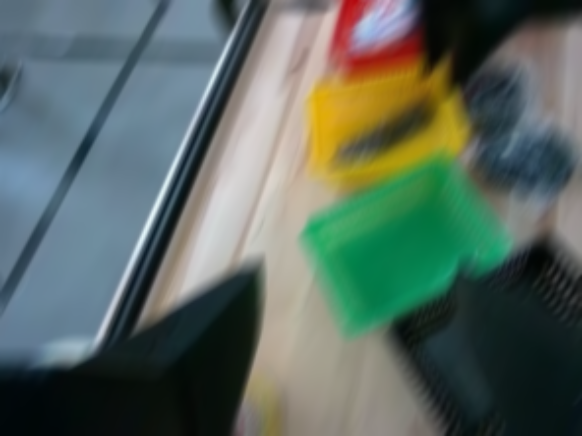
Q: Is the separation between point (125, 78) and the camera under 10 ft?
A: Yep.
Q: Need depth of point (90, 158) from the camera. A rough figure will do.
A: 6 ft.
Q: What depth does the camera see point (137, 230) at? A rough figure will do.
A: 5 ft.
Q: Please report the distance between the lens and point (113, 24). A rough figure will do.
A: 7 ft.
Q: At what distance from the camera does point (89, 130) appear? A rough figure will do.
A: 6 ft.
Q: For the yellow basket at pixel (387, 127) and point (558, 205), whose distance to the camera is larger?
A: The yellow basket at pixel (387, 127).
